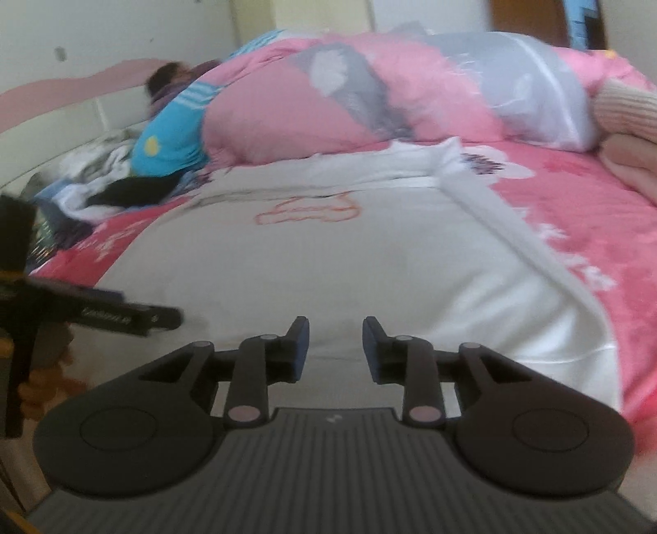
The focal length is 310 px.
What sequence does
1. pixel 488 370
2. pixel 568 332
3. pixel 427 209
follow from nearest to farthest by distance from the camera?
pixel 488 370
pixel 568 332
pixel 427 209

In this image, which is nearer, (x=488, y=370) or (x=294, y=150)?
(x=488, y=370)

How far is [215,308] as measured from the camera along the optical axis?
0.733 ft

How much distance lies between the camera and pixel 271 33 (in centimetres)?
83.1

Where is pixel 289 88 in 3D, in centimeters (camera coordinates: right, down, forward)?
(-10.0, -36.3, 59.8)

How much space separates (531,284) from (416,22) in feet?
3.131

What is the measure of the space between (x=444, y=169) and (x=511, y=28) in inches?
87.55

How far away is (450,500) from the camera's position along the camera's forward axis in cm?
3.2

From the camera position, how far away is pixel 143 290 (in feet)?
0.881

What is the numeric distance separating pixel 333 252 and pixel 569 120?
0.567 meters

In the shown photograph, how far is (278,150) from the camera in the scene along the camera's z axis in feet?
2.082

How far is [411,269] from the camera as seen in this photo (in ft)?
0.771

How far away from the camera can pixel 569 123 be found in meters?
0.442

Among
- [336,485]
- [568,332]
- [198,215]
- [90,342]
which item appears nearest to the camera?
[336,485]

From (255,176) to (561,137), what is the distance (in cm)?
63.0

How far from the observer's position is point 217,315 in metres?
0.215

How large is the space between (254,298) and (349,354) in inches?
3.68

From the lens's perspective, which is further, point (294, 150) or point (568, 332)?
point (294, 150)

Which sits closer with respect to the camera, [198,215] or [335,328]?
[335,328]

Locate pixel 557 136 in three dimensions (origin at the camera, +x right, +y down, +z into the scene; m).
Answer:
(0.458, -0.242, 0.477)

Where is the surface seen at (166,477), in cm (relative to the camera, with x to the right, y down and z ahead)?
(-2.7, 3.6, 3.4)

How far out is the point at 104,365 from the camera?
0.614 ft

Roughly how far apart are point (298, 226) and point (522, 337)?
0.255 m
